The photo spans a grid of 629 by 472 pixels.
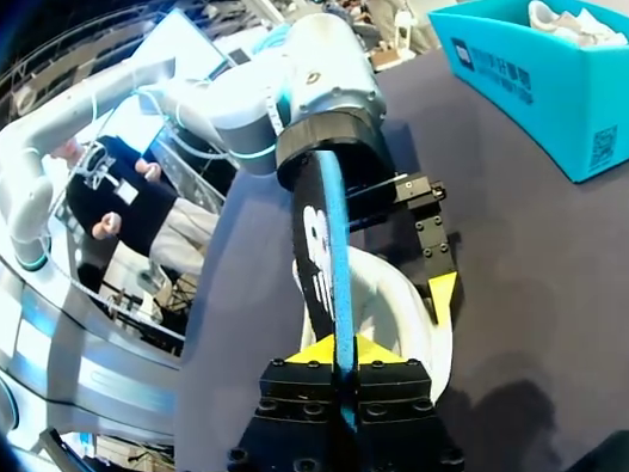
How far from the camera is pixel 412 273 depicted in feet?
0.72

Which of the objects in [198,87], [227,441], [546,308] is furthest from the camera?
[198,87]

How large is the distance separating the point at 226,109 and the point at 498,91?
13.69 inches

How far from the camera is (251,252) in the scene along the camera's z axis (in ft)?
1.39

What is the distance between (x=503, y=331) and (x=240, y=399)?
298mm

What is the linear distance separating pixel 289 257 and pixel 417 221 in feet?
0.69

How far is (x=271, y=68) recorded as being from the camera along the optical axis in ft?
0.81

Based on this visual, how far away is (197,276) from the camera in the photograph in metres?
1.40

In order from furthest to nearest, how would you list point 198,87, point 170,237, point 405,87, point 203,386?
point 170,237 → point 405,87 → point 198,87 → point 203,386

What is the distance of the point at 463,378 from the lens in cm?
14.0

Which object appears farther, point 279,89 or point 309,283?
point 279,89

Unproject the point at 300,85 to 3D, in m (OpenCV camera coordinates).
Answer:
(-0.018, -0.147, 0.215)

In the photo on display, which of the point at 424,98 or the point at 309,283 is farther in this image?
the point at 424,98

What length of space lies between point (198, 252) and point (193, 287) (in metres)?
0.95

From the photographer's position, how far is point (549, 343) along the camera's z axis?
0.11m

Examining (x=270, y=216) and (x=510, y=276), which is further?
(x=270, y=216)

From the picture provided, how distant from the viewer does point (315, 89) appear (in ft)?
0.66

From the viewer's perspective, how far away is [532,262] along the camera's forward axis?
0.15 meters

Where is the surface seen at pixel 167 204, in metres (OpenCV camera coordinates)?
(-0.798, -0.169, 1.186)

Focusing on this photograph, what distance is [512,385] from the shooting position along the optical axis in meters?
0.11

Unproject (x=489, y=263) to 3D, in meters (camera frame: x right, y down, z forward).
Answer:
(0.147, 0.023, 0.174)

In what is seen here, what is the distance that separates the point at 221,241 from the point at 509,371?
549mm

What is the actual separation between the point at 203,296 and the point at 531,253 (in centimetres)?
51.8
